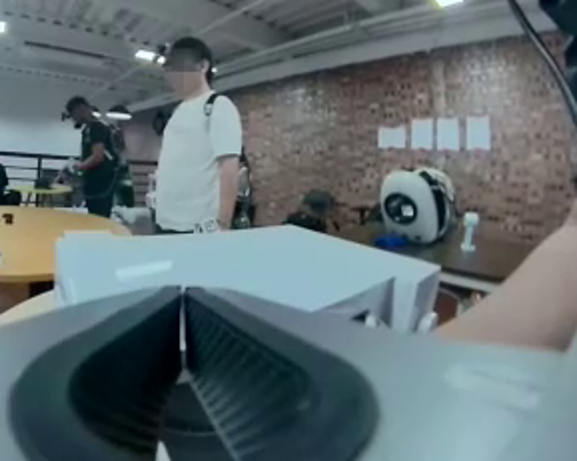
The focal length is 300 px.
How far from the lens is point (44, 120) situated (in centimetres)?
341.1

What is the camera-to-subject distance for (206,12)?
103.16 inches

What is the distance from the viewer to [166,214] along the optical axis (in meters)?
1.25

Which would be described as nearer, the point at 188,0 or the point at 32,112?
the point at 188,0

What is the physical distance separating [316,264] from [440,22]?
328.2 cm

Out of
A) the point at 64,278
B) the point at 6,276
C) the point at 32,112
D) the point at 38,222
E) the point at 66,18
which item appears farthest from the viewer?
the point at 32,112

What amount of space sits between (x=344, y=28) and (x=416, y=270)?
3148 millimetres

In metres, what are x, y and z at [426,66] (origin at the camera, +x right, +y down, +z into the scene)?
(1.512, -1.539, 2.880)

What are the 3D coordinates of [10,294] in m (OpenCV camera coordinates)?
(-1.958, 0.639, 1.688)

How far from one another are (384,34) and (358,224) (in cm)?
209.6

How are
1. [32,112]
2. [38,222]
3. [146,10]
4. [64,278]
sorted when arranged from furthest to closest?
[32,112] > [146,10] > [38,222] > [64,278]

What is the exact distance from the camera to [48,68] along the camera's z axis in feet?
10.13

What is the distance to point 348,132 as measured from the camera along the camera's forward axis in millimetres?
3518

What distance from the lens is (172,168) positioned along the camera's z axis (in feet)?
3.91

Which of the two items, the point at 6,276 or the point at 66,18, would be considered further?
the point at 66,18

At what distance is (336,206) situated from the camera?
12.299 ft

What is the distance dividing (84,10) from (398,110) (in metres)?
3.90

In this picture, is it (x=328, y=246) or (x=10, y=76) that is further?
(x=10, y=76)

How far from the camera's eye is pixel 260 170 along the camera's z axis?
4400mm

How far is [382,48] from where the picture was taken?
3053 millimetres

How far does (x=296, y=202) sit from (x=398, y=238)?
251.8 cm

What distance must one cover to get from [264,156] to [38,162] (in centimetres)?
334.6

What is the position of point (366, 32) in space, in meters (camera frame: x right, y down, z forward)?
(0.963, -1.995, 2.886)
